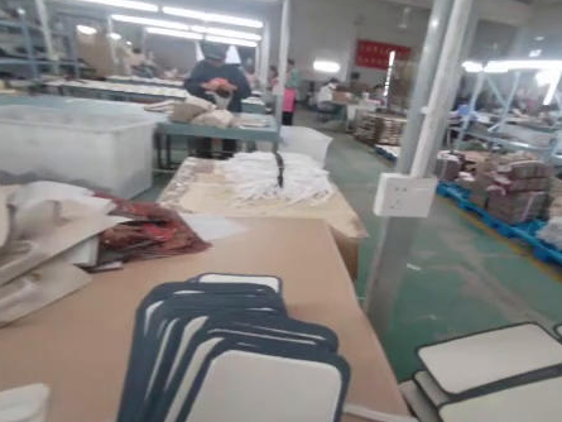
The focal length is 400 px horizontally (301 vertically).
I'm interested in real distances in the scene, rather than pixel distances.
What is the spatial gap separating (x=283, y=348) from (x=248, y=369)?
0.139 ft

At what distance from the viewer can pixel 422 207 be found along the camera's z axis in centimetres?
59.8

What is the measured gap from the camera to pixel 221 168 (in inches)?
75.44

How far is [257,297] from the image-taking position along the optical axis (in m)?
0.524

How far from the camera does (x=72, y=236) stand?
0.943 m

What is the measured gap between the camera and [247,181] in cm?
169.1

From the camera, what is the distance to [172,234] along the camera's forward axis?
1124 mm

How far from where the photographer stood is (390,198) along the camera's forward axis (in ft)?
1.946

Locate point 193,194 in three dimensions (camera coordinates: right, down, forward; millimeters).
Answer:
(-317, -81, 1647)

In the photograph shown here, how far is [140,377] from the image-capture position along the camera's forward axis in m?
0.451

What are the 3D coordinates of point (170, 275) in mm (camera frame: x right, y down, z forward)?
(-232, 190, 941)

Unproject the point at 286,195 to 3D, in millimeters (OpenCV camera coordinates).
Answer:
(32, -81, 1663)

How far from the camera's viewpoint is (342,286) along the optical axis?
867 mm
